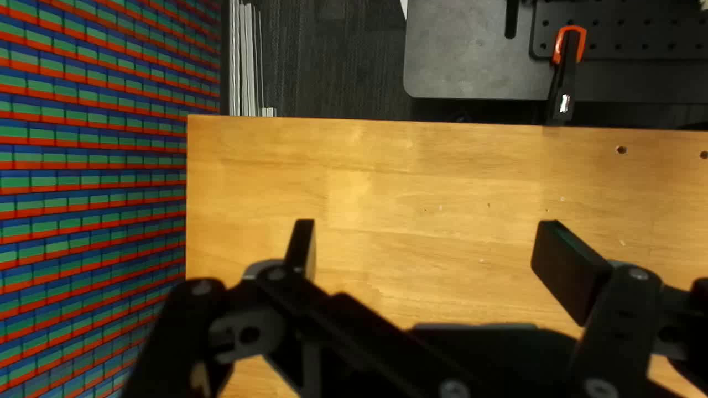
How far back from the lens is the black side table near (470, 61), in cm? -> Estimated at 48.7 cm.
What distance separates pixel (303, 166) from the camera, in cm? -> Its depth is about 55.8 cm.
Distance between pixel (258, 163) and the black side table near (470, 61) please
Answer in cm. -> 31.1 cm or so.
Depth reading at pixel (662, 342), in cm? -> Maybe 11.7 cm.
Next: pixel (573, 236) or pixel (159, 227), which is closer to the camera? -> Pixel (573, 236) is nearer.
